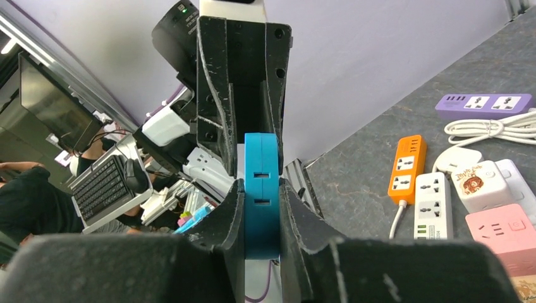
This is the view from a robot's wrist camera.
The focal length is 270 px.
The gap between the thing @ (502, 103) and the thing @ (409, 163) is 12.6 cm.
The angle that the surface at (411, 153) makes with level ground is 2 deg.
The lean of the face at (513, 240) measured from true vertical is 88 deg.
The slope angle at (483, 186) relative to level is 5 deg.
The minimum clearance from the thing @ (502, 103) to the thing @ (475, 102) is 2.1 cm.
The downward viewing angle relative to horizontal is 25 deg.
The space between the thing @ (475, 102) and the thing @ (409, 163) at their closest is 9.9 cm.
